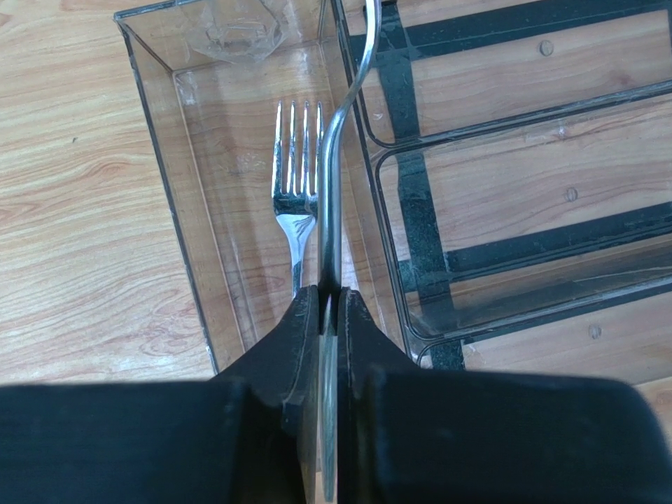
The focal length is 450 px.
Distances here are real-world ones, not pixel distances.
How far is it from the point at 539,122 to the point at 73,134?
0.794 ft

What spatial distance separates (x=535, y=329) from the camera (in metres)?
0.252

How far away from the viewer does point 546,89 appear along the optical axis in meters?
0.242

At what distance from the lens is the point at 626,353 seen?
259 mm

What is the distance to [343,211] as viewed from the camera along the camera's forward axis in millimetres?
237

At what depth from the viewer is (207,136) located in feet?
0.747

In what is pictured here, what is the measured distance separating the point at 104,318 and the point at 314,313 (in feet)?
0.520

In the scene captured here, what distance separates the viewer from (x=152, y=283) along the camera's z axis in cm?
23.1

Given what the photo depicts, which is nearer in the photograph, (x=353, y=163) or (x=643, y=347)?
(x=353, y=163)

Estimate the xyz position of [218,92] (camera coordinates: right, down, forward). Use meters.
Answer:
(-0.060, -0.081, 0.226)

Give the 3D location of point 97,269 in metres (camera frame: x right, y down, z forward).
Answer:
(-0.123, 0.009, 0.228)

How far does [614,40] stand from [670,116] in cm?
5.3

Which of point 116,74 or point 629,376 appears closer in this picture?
point 116,74

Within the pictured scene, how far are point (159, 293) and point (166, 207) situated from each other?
0.045 metres

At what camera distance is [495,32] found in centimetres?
23.7

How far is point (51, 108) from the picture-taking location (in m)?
0.220

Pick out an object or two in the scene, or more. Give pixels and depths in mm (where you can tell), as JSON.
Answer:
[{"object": "silver fork", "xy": [295, 199], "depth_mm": 228}, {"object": "silver utensil", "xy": [333, 136]}, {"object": "clear containers", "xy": [153, 115]}]
